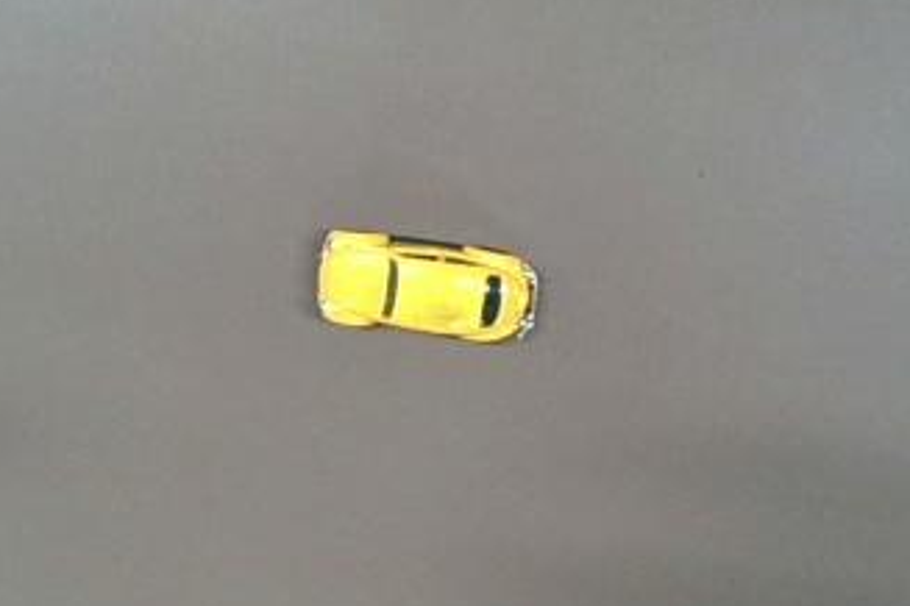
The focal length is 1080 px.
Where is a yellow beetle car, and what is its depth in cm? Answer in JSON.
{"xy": [471, 293], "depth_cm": 52.5}
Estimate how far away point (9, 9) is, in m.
0.539
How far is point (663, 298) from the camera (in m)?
0.556
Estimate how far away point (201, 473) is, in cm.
58.5
